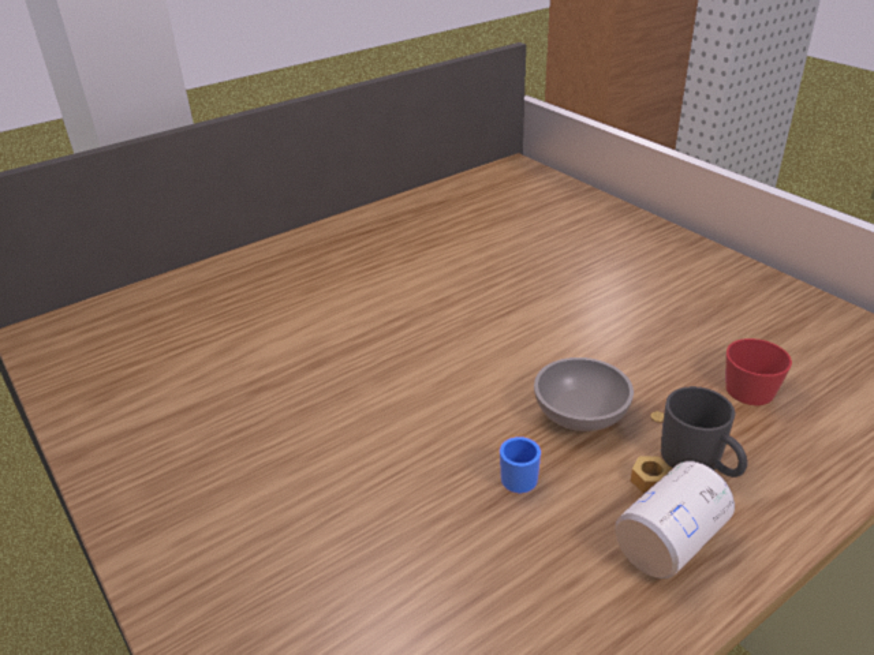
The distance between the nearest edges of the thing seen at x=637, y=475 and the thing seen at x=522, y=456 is 10.5 centimeters.
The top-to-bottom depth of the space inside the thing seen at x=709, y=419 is 7.1 centimeters.
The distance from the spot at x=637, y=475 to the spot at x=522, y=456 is 13.0 centimeters.
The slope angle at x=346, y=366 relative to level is 0°.
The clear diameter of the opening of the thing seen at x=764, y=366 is 7.3 centimeters.
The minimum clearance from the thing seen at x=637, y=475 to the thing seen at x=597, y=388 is 5.3 centimeters.
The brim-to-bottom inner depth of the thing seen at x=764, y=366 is 5.0 centimeters.
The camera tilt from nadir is 55°.
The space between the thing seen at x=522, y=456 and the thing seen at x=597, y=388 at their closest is 5.9 centimeters.
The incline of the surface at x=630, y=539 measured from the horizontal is 90°.
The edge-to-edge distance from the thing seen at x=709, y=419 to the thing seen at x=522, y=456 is 14.9 centimeters.
